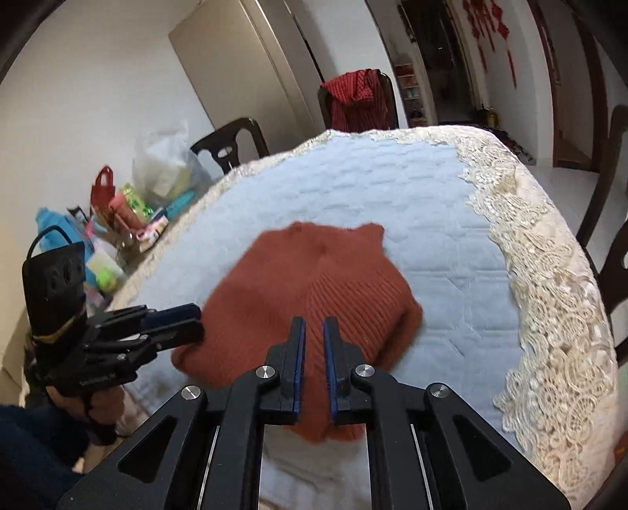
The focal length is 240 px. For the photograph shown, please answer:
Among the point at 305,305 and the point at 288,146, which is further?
the point at 288,146

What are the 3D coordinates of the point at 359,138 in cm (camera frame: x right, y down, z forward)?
(11.6, -30.3, 52.1)

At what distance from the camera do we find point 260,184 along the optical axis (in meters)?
0.530

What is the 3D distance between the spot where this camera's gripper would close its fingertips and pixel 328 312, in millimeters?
22

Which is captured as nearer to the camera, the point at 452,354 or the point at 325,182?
the point at 452,354

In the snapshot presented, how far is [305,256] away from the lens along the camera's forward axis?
0.215m

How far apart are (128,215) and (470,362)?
107.2cm

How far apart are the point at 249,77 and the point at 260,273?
4.094 feet

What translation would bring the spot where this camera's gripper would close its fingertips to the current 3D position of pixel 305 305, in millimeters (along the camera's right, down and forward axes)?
(-6, -9, 27)

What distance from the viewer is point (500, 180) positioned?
0.236m

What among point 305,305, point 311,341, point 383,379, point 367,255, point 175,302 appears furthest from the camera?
point 175,302

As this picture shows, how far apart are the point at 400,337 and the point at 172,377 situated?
233 mm

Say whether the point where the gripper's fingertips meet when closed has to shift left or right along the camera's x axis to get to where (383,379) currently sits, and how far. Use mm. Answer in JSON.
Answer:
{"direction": "right", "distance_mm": 23}

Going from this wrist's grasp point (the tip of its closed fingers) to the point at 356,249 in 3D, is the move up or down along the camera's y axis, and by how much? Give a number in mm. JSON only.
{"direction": "up", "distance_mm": 48}

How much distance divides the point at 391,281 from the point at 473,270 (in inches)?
3.54

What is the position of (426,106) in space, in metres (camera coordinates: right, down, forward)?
(1.461, -2.011, 2.348)

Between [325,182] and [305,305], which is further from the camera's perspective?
[325,182]

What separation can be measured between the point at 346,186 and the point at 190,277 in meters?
0.290

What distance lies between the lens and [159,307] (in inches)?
12.70

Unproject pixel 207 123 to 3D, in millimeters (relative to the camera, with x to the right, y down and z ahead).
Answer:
(-636, -850, 1186)

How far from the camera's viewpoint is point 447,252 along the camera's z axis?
0.206 metres

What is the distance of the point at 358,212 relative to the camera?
307 mm

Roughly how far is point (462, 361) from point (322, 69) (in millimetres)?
1689

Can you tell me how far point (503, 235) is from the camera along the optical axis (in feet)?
0.617

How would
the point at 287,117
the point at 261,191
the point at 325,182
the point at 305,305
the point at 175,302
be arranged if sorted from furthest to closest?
the point at 287,117, the point at 261,191, the point at 325,182, the point at 175,302, the point at 305,305

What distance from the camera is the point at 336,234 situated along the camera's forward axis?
0.731 ft

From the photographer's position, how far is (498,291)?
15.5 cm
